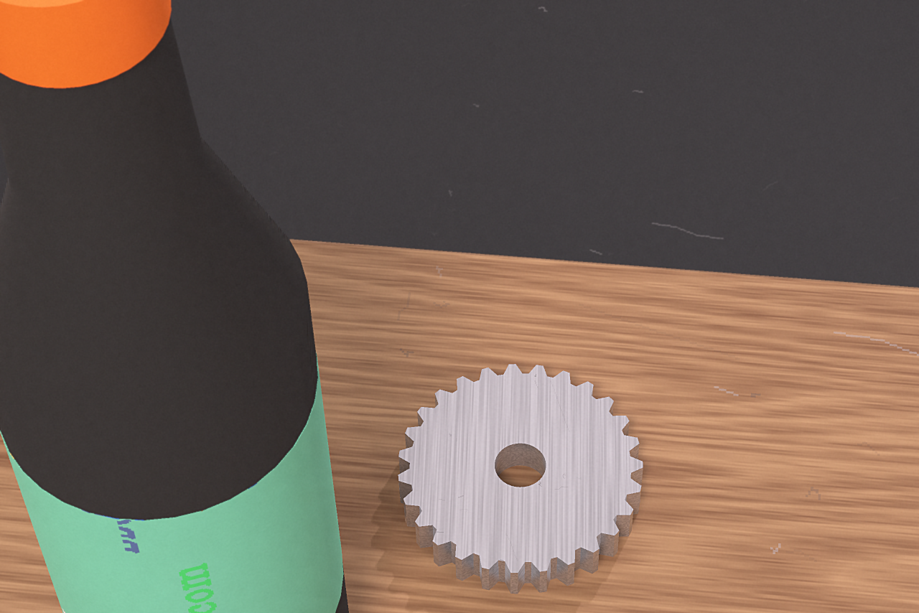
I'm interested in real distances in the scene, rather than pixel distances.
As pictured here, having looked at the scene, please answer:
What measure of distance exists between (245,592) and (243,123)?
1008 mm

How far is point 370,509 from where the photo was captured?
0.53 meters

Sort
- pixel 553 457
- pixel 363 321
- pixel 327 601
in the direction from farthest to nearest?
pixel 363 321
pixel 553 457
pixel 327 601

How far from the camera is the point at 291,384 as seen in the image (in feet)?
1.28

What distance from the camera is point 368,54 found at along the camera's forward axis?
144.6 cm

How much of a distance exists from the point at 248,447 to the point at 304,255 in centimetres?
18.9

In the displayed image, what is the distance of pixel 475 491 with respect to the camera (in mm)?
520

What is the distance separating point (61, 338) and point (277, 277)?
4.0 centimetres

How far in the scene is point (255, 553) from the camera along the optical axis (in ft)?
1.37

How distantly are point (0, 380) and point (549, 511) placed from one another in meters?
0.17

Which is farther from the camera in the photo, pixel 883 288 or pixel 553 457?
pixel 883 288

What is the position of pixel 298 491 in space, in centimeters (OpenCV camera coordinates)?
(-3.0, 3.5, 41.6)

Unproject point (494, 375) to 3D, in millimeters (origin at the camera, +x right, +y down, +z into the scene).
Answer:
(8, 17, 539)

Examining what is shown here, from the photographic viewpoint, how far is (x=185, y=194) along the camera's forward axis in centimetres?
35.6

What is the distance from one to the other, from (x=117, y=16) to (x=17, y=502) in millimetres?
240

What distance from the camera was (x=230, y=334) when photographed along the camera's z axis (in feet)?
1.22

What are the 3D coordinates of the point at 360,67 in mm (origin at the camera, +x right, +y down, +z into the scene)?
(-64, -155, 1440)

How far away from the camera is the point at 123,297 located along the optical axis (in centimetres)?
36.0

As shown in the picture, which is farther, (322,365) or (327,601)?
(322,365)

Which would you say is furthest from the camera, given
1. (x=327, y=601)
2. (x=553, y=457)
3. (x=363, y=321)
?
(x=363, y=321)

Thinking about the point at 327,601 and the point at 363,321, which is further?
the point at 363,321

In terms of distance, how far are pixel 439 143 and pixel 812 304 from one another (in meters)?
0.85

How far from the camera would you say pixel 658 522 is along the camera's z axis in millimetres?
526
